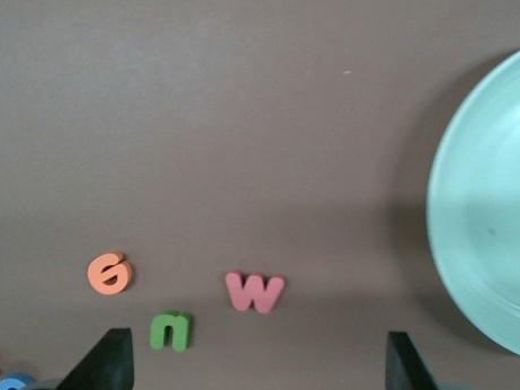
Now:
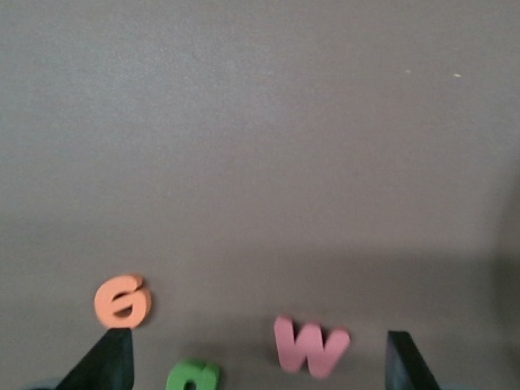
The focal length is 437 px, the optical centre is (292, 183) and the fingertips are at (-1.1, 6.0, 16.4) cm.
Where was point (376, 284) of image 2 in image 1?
[300, 239]
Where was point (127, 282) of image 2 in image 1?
[111, 257]
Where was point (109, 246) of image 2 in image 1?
[94, 232]
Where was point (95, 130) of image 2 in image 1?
[73, 140]
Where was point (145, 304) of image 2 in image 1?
[127, 273]
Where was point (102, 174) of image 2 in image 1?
[83, 175]
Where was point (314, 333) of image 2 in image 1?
[257, 281]
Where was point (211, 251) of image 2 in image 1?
[172, 228]
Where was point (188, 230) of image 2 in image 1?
[153, 213]
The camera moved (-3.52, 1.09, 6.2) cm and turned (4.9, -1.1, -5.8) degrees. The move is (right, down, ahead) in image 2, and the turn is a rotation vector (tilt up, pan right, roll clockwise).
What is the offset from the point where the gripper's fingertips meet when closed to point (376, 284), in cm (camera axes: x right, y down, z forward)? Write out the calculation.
In image 1: (300, 239)
Lens distortion: small
Without the rotation = (300, 239) rotated by (-4.9, 1.1, 5.8) degrees = (301, 278)
Disparity in x = 301 - 376 = -75 px
Pixels from centre = 301 - 292 = 9 px
Depth = (focal length * move right - pixels from centre * move ahead) / disparity = (437 * (-3.52) - 9 * 6.2) / (-75) = (-1538.24 - 55.8) / (-75) = -1594.04 / (-75) = 21.3 cm
Right of the camera = (x - centre x) * depth / focal length = (376 - 292) * 21.3 / 437 = 4.1 cm
Down from the camera = (y - centre y) * depth / focal length = (284 - 183) * 21.3 / 437 = 4.9 cm
From the fingertips = (right, down, depth) - fingertips = (4.1, 4.9, 21.3) - (-1.1, 6.0, 16.4) = (5.2, -1.1, 4.9) cm
Is that point where the fingertips would close? no
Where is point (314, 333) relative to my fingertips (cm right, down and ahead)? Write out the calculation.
In image 1: (257, 281)
Lens distortion: small
Without the rotation = (257, 281) rotated by (-4.9, 1.1, 5.8) degrees = (253, 317)
Disparity in x = 253 - 314 = -61 px
Pixels from centre = 253 - 292 = -39 px
Depth = (focal length * move right - pixels from centre * move ahead) / disparity = (437 * (-3.52) - (-39) * 6.2) / (-61) = (-1538.24 - (-241.8)) / (-61) = -1296.44 / (-61) = 21.3 cm
Right of the camera = (x - centre x) * depth / focal length = (314 - 292) * 21.3 / 437 = 1.1 cm
Down from the camera = (y - centre y) * depth / focal length = (333 - 183) * 21.3 / 437 = 7.3 cm
From the fingertips = (right, down, depth) - fingertips = (1.1, 7.3, 21.3) - (-1.1, 6.0, 16.4) = (2.2, 1.3, 4.9) cm
Is that point where the fingertips would close? no
